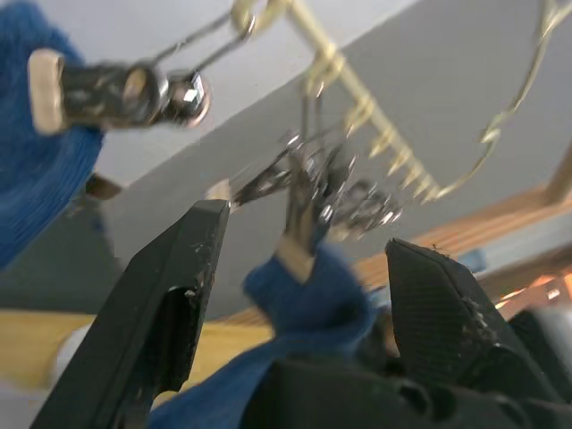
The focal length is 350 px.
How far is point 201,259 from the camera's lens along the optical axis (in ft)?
0.234

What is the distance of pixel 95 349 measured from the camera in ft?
0.181

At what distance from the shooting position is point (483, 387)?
0.063 metres

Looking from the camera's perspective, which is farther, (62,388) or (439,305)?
(439,305)

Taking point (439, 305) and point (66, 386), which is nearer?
point (66, 386)

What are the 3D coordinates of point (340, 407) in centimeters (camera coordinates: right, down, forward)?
(0.6, 2.3, 4.2)

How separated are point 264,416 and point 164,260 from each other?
37 millimetres

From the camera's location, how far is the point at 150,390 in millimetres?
61

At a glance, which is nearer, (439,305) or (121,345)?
(121,345)

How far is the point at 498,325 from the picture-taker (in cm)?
6.7

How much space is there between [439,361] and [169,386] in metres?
0.055

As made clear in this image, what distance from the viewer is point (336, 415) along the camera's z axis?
42 millimetres

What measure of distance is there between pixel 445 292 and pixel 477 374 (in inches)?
0.69

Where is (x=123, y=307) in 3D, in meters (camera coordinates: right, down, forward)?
(-0.028, 0.016, 0.061)

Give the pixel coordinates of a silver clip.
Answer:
(304, 192)

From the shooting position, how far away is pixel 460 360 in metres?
0.066

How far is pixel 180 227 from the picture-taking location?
79mm
